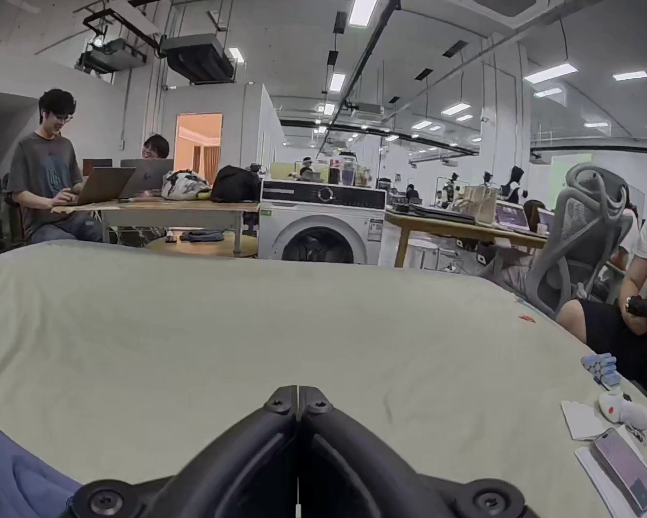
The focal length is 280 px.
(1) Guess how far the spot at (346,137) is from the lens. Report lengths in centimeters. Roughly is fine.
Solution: ~763 centimeters.
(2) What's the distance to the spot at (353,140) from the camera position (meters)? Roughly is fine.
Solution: ~7.65 meters.
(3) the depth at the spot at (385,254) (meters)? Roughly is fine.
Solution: ~1.39 meters.
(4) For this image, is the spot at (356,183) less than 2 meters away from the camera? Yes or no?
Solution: Yes.
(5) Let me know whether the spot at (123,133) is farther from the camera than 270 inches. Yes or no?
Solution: No.
